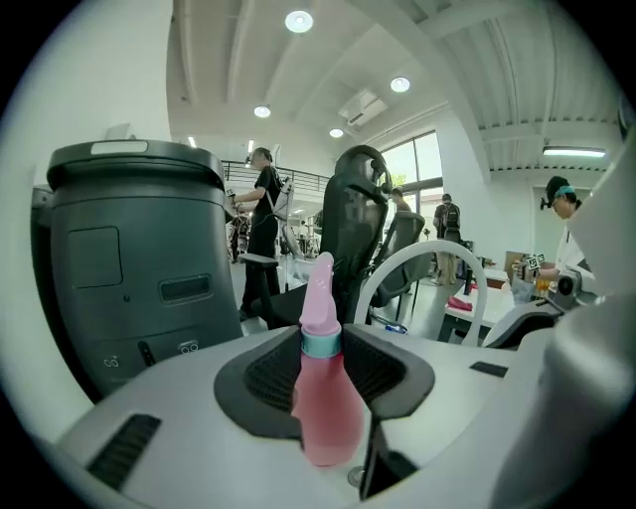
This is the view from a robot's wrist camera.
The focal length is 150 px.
So how far away from us is the spot at x=384, y=153 in this picture in meters? Answer: approx. 5.36m
So how far away from us is the spot at x=324, y=139 in this picture in meters? Answer: approx. 5.69m
So how far away from us is the spot at x=256, y=134 in this picture in meters? Answer: approx. 4.52m
So how far away from us is the spot at x=232, y=166 in this picture in meters? Answer: approx. 4.66m
So how far away from us is the spot at x=288, y=139 in this picture in meters? Answer: approx. 5.11m
